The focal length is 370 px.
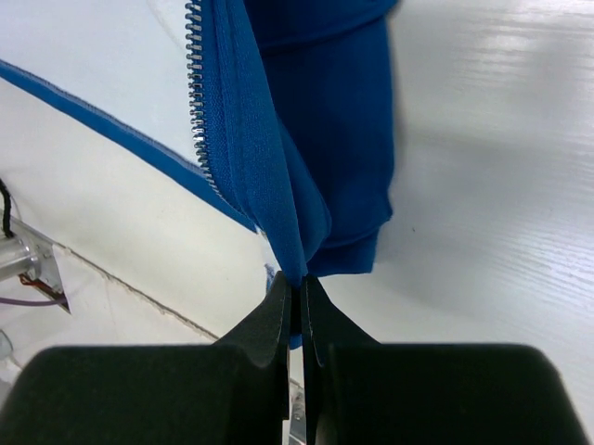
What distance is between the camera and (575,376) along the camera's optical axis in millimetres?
203

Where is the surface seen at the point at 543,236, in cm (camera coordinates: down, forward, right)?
(0.5, 18.8, 12.5)

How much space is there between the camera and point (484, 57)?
0.175 meters

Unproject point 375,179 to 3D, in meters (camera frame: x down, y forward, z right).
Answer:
(-0.028, 0.217, 0.042)

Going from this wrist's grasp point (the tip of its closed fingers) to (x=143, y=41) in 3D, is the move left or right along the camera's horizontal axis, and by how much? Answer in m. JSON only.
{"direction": "left", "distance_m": 0.123}

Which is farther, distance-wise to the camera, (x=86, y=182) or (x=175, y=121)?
(x=86, y=182)

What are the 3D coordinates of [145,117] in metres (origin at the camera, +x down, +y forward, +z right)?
(-0.096, 0.315, -0.138)

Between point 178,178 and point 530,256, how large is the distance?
0.893ft

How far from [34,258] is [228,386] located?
65.0cm

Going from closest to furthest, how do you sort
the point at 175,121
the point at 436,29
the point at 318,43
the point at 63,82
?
the point at 436,29 → the point at 318,43 → the point at 175,121 → the point at 63,82

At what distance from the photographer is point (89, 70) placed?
0.335m

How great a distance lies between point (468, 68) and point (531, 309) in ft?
0.445

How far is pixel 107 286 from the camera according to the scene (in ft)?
1.527

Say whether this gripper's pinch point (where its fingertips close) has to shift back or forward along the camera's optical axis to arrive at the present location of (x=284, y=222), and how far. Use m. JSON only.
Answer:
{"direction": "back", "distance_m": 0.027}

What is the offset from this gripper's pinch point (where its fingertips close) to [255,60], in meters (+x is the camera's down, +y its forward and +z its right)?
(-0.077, -0.028, -0.013)

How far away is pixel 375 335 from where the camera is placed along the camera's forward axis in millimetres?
269

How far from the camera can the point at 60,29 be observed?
0.337 meters

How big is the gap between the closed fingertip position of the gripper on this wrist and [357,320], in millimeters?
140

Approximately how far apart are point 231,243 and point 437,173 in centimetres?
18.3

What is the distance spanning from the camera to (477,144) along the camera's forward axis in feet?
0.622

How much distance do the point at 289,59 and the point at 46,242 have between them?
49.0cm

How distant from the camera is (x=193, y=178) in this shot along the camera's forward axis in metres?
0.312

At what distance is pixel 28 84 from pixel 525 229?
0.489 m

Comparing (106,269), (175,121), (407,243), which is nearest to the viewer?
(407,243)

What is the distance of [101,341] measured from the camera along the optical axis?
54.2 cm

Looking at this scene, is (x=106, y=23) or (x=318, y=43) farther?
(x=106, y=23)
